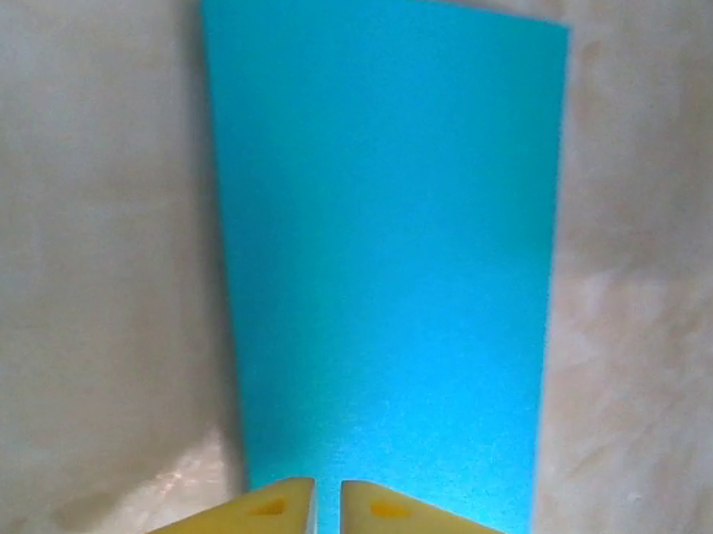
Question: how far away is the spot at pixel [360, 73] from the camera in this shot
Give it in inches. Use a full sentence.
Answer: The spot at pixel [360, 73] sits 4.2 inches from the camera.

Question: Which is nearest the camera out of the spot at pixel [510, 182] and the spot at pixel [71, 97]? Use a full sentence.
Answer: For the spot at pixel [510, 182] versus the spot at pixel [71, 97], closer to the camera is the spot at pixel [71, 97].

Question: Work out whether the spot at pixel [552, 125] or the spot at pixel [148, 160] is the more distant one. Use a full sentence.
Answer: In terms of distance to the camera, between the spot at pixel [552, 125] and the spot at pixel [148, 160] the larger belongs to the spot at pixel [552, 125].

